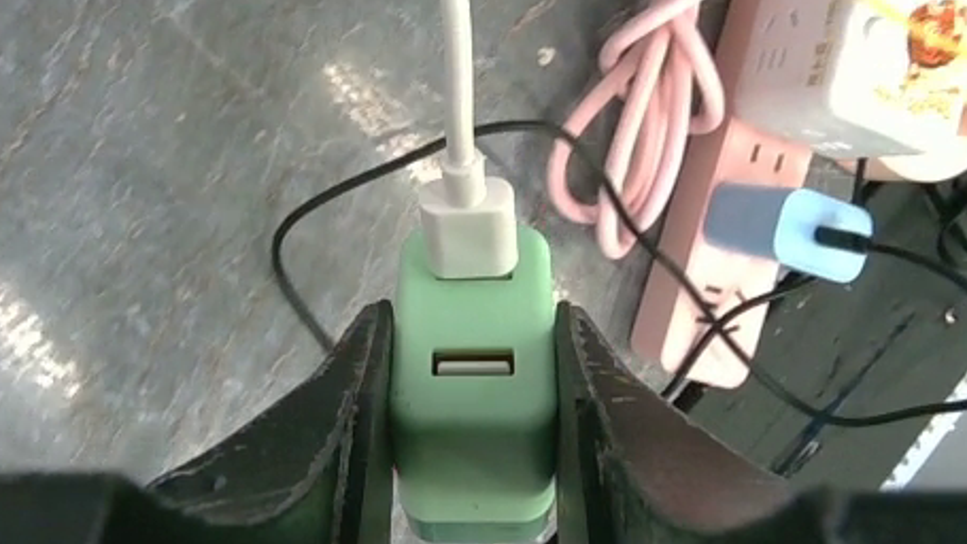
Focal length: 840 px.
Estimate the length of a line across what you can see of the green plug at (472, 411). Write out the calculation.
Real span: about 4.3 cm
Endpoints: (472, 279), (472, 542)
Apparent span = 542 - 279 = 263 px
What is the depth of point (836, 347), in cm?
38.9
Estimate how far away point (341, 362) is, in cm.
10.9
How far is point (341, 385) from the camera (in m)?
0.10
